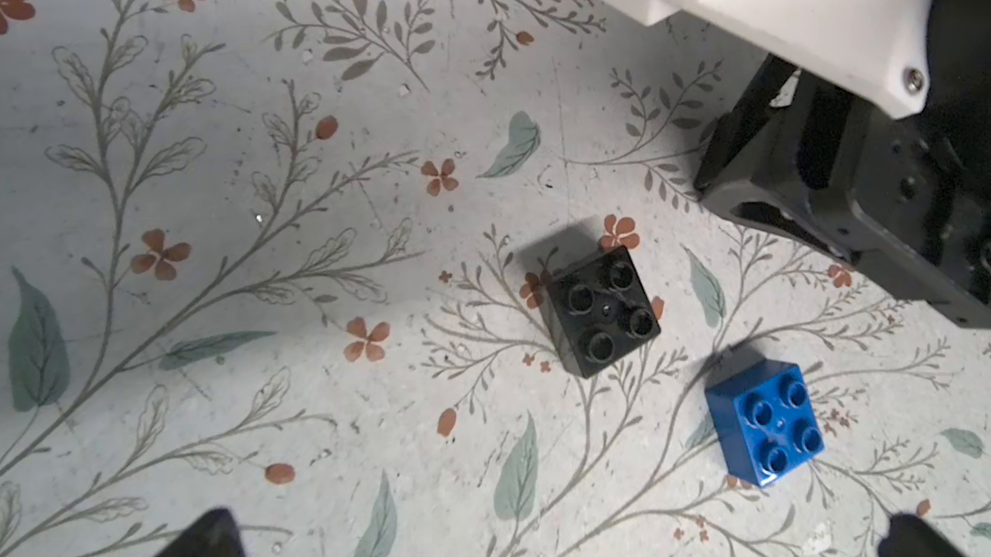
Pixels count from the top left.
Determine the physical width of the dark blue lego brick at pixel [759, 404]. Answer in a sentence.
The physical width of the dark blue lego brick at pixel [759, 404] comes out to 36 mm.
Determine the physical width of the square studded black brick at pixel [600, 301]. Answer in a sentence.
The physical width of the square studded black brick at pixel [600, 301] comes out to 31 mm.
the depth at the dark blue lego brick at pixel [759, 404]? Answer in a sentence.
The z-distance from the camera to the dark blue lego brick at pixel [759, 404] is 219 mm.
